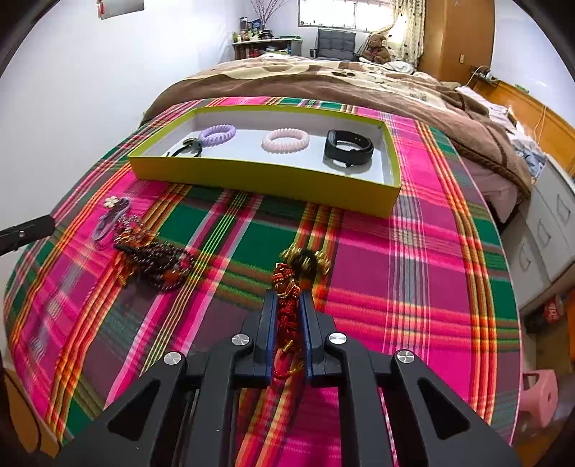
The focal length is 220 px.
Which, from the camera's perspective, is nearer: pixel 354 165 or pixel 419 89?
pixel 354 165

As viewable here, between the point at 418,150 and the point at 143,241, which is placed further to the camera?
the point at 418,150

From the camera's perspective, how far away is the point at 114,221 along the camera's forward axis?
0.562ft

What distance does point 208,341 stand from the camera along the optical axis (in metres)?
0.11

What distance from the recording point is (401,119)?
1.071ft

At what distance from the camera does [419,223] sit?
166 millimetres

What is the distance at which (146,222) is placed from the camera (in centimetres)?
17.3

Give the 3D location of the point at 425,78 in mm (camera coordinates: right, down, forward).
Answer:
(921, -1075, 937)

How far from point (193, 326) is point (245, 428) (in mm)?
67

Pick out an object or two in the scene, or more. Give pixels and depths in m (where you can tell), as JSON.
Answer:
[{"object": "pink stool", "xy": [539, 395]}, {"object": "yellow-rimmed box", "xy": [266, 180], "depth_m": 0.173}, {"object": "brown blanket", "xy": [323, 83], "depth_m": 0.679}, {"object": "purple coil tie", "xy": [217, 135]}, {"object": "white drawer cabinet", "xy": [550, 230]}, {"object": "pink coil tie", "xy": [285, 140]}]

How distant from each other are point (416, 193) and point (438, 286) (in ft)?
0.34

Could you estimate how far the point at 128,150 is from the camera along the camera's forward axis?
0.28 m

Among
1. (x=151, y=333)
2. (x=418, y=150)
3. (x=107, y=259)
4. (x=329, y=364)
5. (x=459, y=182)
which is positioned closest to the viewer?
(x=329, y=364)

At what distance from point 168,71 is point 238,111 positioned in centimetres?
179.3

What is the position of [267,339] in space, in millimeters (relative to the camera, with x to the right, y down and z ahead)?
(-7, 39, 81)

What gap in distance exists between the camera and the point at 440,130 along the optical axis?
20.53 inches

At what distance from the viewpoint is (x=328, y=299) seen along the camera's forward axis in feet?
0.43
